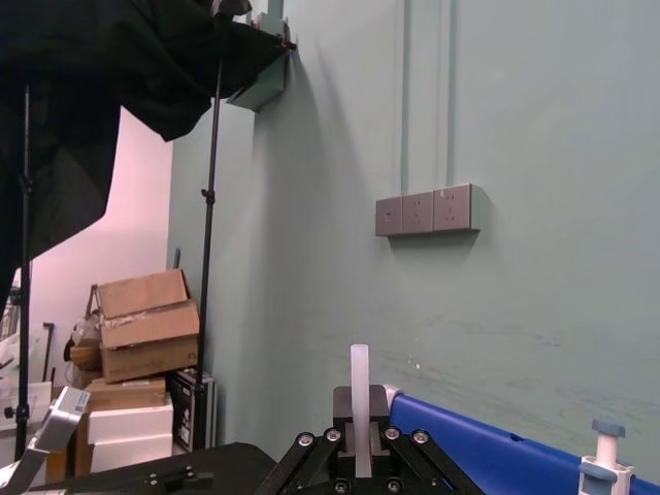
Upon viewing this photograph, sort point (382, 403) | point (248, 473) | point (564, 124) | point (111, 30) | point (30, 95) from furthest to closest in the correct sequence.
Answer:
point (30, 95) > point (111, 30) > point (248, 473) > point (564, 124) > point (382, 403)

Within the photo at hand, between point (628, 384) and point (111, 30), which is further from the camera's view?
point (111, 30)

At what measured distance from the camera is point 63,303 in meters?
2.291

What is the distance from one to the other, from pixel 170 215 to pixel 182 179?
11.35 inches

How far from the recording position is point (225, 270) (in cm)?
180.7

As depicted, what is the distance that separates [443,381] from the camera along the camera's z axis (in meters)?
0.834

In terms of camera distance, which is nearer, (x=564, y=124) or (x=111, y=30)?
(x=564, y=124)

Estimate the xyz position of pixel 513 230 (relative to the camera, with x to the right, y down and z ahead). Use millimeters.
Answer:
(322, -42, 729)

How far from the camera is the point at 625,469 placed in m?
0.255

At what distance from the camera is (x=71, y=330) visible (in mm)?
2313

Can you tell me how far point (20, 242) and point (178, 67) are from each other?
64.8 cm

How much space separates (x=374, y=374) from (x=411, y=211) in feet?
1.361

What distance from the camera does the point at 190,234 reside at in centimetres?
225.2

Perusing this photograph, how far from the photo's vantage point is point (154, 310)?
1781mm

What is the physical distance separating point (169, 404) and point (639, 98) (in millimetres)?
1825

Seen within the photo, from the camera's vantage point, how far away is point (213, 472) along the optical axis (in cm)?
76.1

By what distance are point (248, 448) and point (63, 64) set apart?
103.6cm

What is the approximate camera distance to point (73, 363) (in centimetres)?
198.7

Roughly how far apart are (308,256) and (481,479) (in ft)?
3.190

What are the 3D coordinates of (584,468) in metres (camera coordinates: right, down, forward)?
(0.154, 0.133, 0.248)

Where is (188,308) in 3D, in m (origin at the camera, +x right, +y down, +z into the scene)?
(-0.661, 0.249, 1.836)

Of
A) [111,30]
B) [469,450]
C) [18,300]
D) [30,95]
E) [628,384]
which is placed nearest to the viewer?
[469,450]

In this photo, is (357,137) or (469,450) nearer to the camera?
(469,450)
